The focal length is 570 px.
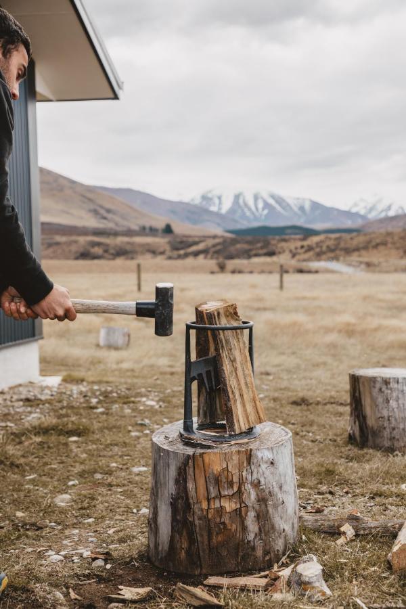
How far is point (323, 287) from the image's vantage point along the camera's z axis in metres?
30.9

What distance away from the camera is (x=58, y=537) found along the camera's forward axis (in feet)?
13.0

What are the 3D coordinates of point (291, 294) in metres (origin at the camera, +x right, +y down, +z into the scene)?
(3.94, -0.44, 25.47)

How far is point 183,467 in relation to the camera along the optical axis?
10.5 ft

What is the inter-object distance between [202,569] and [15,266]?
1969 millimetres

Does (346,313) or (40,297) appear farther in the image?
(346,313)

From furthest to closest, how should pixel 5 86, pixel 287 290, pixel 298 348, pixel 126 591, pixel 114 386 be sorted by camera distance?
pixel 287 290
pixel 298 348
pixel 114 386
pixel 126 591
pixel 5 86

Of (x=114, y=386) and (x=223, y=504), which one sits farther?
(x=114, y=386)

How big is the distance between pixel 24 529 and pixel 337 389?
602cm

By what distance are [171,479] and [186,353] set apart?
72cm

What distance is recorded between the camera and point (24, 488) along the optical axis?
4.91m

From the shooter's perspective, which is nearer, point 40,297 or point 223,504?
point 40,297

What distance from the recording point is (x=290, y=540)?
3375 millimetres

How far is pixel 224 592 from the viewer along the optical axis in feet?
9.44

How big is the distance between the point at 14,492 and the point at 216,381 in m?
2.36

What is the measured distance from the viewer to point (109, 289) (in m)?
28.6

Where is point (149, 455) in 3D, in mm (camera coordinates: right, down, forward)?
(-553, 1555, 5863)

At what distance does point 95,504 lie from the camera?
4.61 m

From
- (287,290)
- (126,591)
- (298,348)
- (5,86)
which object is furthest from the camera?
(287,290)

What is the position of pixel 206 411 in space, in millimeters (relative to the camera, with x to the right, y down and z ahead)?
(19, 677, 3623)

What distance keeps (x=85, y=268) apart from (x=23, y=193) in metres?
49.0

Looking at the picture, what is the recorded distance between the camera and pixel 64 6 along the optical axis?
7.19 metres

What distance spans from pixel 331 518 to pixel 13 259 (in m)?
2.61
